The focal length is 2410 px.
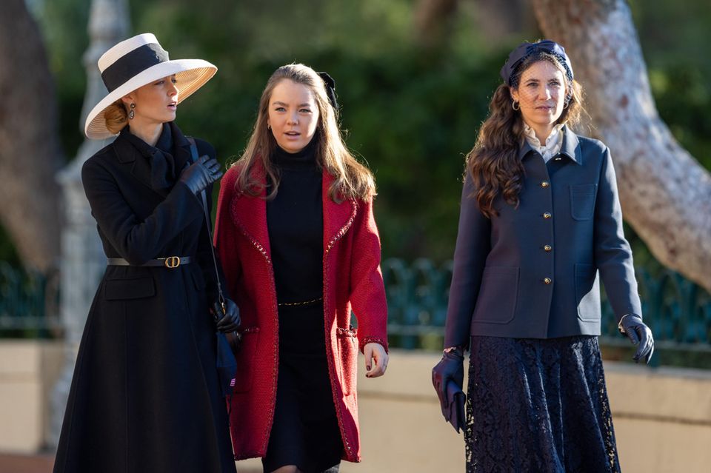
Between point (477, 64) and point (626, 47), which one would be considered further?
point (477, 64)

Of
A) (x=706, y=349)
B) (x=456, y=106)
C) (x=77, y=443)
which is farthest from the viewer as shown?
(x=456, y=106)

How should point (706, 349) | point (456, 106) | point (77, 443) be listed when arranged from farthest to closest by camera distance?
point (456, 106), point (706, 349), point (77, 443)

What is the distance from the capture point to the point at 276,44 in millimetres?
33844

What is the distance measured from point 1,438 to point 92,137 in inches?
356

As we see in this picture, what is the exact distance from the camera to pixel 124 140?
332 inches

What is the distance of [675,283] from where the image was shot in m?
11.6

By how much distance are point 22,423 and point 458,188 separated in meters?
4.05

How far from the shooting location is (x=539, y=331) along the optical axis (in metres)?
7.87

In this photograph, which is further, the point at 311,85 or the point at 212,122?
the point at 212,122

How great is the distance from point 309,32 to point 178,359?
2674 centimetres

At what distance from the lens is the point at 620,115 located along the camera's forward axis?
465 inches

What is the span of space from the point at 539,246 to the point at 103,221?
147cm

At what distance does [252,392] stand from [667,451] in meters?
2.89

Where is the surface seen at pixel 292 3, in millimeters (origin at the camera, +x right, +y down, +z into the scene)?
(-922, -3397, 35125)

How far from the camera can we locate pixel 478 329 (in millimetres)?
8086

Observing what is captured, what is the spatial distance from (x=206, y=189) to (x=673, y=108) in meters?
9.83

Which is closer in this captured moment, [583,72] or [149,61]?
[149,61]

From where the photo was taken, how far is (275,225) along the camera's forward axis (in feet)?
28.7

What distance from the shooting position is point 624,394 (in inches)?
447

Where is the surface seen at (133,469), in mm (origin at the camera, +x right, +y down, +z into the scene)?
(-741, 780, 8062)

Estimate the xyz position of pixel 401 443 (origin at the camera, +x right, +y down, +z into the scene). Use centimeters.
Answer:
(27, 119, 1384)

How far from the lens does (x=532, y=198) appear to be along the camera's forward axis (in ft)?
26.5
